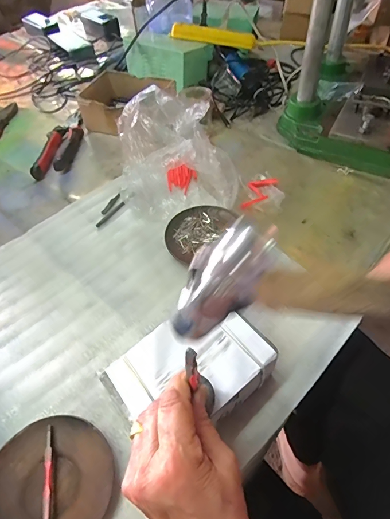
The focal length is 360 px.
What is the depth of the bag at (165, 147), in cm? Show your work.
Endpoints: (164, 90), (165, 224)
Physical size ≈ 20.9 cm
Size in the image = √((165 − 164)² + (224 − 90)²) = 134 px
Depth = focal length × physical size ÷ size in the image = 360 × 20.9 ÷ 134 = 56.1 cm
